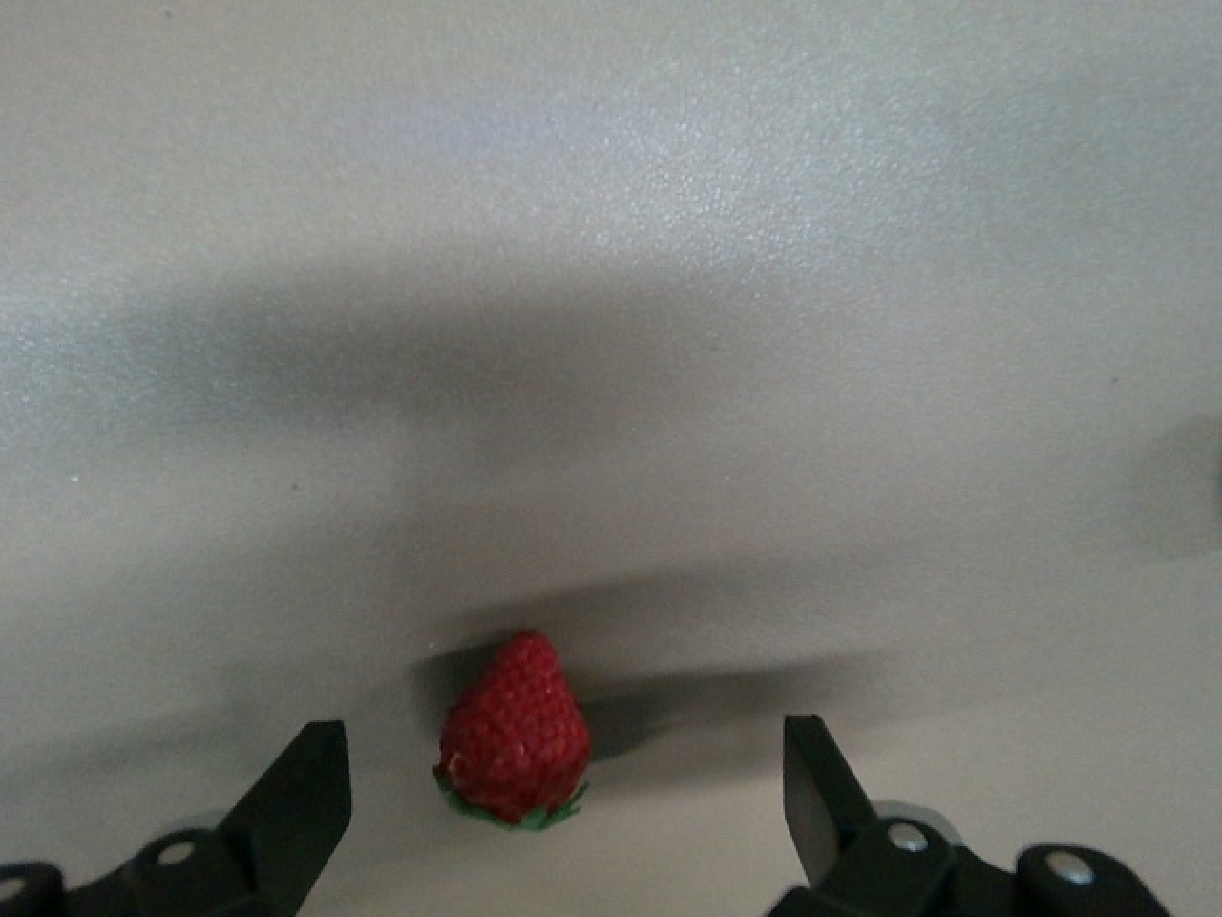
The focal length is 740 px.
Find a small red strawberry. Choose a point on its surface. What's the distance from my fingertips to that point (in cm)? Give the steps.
Where the fingertips would meet: pixel (567, 730), depth ≈ 16.4 cm
Small red strawberry: pixel (516, 736), depth ≈ 14.5 cm
Ahead = object depth − fingertip depth = 14.5 − 16.4 = -1.9 cm
Right of the fingertips ≈ -0.9 cm
Down from the fingertips ≈ -0.6 cm
Straight-line distance = √(ahead² + right² + down²) = √((-1.9)² + (-0.9)² + (-0.6)²) = 2.2 cm
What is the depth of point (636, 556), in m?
0.15
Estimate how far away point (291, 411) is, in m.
0.14
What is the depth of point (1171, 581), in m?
0.16
